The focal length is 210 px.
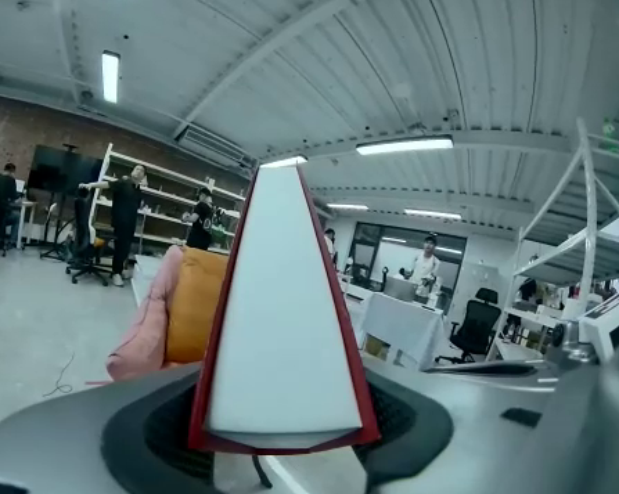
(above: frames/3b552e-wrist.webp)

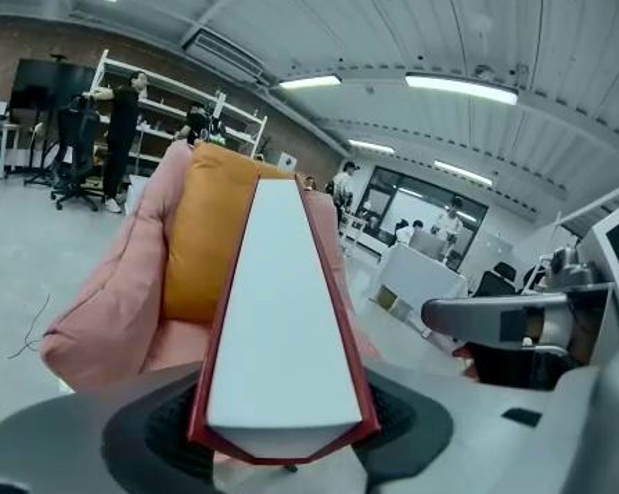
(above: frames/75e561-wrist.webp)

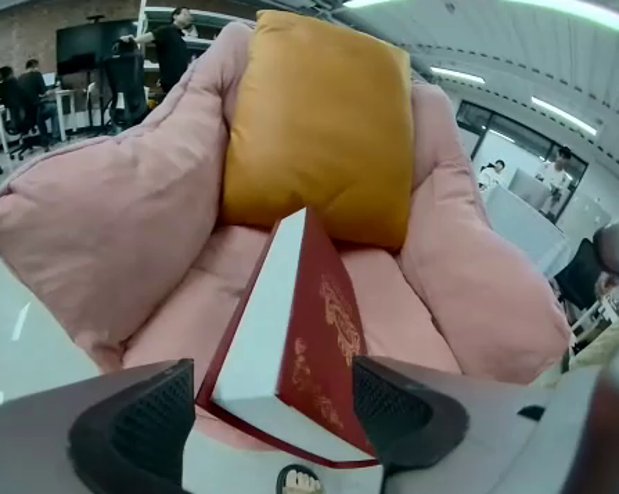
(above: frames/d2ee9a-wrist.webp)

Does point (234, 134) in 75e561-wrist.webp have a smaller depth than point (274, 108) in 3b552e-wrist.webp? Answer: nope
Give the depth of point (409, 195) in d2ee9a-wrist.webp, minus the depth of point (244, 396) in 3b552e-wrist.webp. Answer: 0.33 m
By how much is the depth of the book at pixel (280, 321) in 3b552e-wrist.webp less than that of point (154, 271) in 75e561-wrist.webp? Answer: 0.28 m
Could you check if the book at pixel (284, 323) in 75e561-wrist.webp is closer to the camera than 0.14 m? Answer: yep
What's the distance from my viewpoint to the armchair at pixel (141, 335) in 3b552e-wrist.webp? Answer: approximately 0.51 m
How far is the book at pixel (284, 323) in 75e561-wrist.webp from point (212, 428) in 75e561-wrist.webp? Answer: approximately 0.05 m
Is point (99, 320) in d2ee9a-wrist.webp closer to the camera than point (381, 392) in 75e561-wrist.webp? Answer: nope
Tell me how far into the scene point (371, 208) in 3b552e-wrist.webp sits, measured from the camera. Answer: approximately 5.35 m
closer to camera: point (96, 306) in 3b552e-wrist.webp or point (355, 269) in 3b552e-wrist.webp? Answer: point (96, 306) in 3b552e-wrist.webp
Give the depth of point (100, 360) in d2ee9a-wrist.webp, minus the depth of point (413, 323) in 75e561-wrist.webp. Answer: -2.20 m
